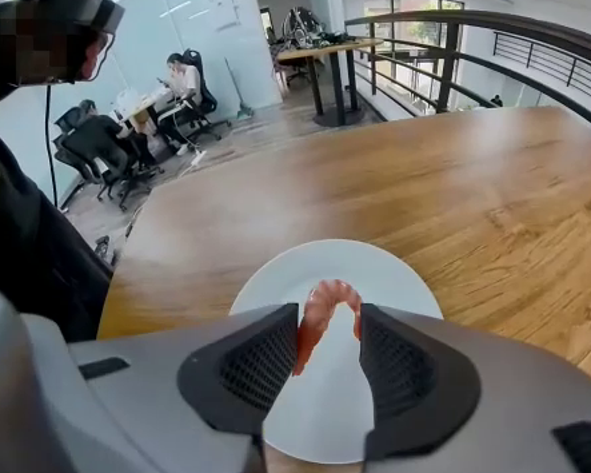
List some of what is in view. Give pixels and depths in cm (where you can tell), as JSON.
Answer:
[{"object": "white plate", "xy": [362, 267], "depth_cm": 14.4}, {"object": "shrimp", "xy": [318, 298]}]

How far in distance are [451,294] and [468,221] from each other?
71mm

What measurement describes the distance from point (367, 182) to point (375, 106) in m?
1.760

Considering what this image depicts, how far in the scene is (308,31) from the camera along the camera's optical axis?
1055mm

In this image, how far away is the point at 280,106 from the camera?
208.6cm

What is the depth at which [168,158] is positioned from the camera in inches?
80.12

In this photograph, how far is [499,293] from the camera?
0.100 m

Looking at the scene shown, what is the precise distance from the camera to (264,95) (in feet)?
6.869

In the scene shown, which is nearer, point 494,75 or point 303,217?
point 303,217

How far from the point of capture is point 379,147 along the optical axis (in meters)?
0.223

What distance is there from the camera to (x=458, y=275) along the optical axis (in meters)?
0.119

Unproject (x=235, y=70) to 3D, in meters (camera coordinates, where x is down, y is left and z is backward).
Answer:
(-1.837, 0.749, -1.834)

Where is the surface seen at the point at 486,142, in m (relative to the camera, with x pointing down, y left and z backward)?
(-0.118, -0.247, -0.175)

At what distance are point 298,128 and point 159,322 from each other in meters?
1.773

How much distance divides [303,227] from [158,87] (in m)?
2.766

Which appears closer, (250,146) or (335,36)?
(335,36)

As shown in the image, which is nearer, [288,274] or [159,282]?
[288,274]

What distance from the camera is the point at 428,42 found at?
9.542 ft
